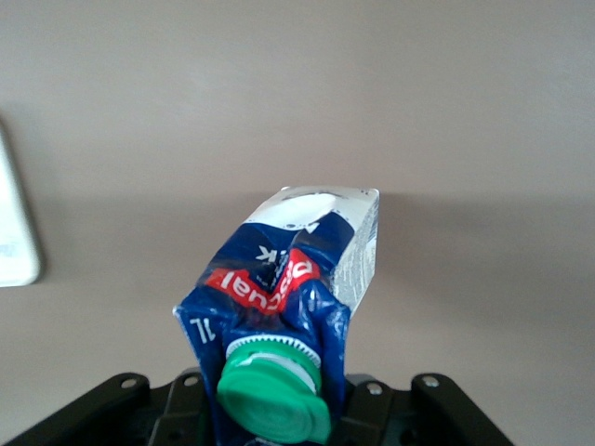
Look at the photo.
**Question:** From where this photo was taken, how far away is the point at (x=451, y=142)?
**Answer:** 0.335 m

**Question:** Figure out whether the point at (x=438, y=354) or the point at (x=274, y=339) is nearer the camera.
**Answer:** The point at (x=274, y=339)

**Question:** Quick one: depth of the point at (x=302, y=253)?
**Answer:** 0.114 m

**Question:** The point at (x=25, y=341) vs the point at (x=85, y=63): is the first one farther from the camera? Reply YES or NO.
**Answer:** YES

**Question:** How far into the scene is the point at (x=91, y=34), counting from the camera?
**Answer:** 0.369 m

